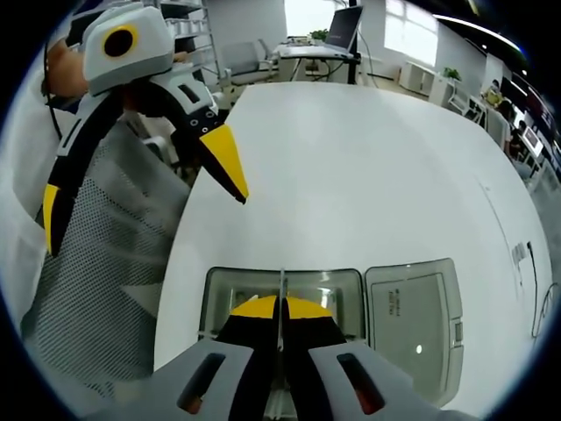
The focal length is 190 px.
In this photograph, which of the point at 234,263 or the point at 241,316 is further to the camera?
the point at 234,263

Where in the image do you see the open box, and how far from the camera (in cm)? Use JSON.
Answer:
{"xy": [221, 299], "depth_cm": 13.2}

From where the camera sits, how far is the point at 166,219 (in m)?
0.218

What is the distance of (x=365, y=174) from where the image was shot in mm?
243

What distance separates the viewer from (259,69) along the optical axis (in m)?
2.116

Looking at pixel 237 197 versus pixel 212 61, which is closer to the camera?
pixel 237 197

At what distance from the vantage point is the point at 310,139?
0.300 meters

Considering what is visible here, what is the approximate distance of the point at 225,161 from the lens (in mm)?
103

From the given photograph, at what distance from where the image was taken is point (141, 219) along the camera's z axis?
187mm

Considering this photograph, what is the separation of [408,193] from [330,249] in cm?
15.2

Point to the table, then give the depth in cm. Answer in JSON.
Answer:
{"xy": [368, 175], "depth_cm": 24.1}

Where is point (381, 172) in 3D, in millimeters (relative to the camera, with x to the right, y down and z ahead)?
(151, -63, 245)

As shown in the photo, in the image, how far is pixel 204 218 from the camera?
219 millimetres

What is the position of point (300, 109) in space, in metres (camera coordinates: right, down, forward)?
(0.044, -0.243, 0.377)

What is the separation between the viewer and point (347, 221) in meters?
0.202

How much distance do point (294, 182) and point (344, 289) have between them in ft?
0.498

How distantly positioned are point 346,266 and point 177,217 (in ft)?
0.740

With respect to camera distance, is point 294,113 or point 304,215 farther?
point 294,113

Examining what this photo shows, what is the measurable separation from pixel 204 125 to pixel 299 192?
0.151 m
